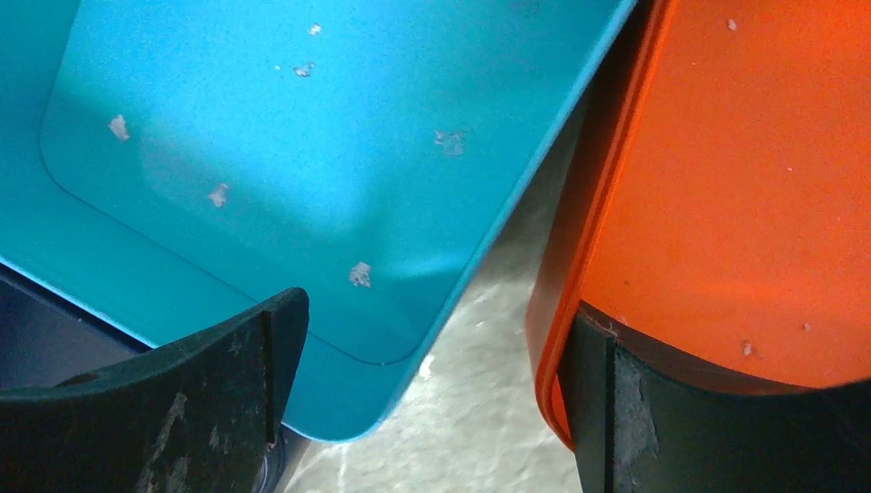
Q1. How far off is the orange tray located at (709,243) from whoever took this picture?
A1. 16.1cm.

